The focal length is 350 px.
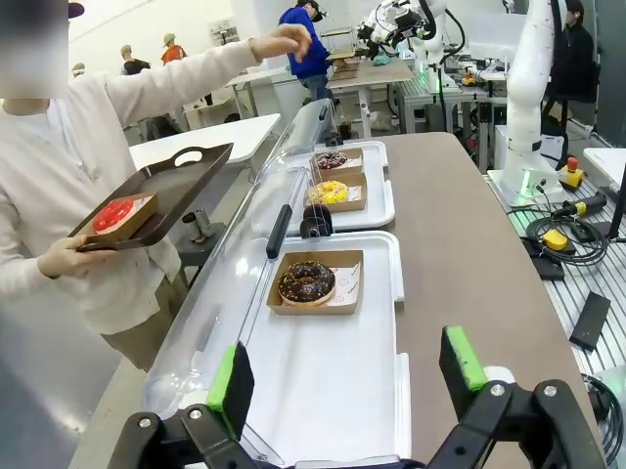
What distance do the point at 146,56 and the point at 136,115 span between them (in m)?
4.074

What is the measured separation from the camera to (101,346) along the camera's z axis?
68.32 inches

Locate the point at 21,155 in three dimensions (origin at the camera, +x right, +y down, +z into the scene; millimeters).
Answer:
(-474, -137, 426)

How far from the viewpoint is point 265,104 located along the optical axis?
11.736 ft

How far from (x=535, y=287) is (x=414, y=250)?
230 millimetres

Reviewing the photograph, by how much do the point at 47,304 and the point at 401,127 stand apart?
304.0 cm

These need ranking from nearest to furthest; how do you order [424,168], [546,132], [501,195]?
[424,168] → [501,195] → [546,132]

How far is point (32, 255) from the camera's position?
1.644 ft

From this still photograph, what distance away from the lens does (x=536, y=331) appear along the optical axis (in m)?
0.431

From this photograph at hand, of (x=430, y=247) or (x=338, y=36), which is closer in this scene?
(x=430, y=247)

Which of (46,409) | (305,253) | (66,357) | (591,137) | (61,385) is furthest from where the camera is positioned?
(591,137)

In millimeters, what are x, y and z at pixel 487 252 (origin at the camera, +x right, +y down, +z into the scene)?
(315, 23, 586)

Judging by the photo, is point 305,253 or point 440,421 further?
point 305,253

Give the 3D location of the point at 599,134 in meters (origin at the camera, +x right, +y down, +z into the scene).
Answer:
(3.119, -1.148, 2.833)

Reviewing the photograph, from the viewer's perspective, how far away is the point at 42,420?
1.295 m

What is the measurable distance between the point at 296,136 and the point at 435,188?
350 millimetres

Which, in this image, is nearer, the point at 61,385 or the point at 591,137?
the point at 61,385

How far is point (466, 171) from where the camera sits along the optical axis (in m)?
0.840

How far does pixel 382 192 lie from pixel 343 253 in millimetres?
248

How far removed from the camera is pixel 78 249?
1.461 ft

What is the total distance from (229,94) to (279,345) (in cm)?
357.1

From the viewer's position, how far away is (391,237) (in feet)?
2.051

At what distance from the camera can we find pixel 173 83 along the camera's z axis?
2.122ft
